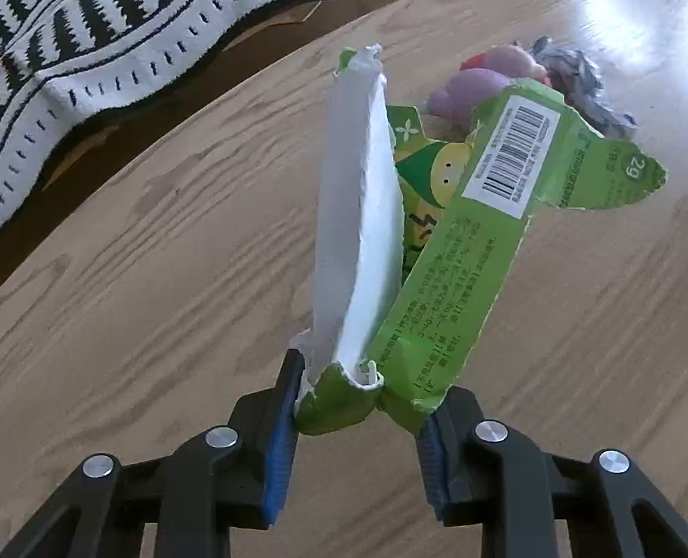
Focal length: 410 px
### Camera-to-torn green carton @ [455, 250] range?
~90 mm

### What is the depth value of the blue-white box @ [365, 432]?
can't see any blue-white box

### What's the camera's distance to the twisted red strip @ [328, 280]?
not in the image

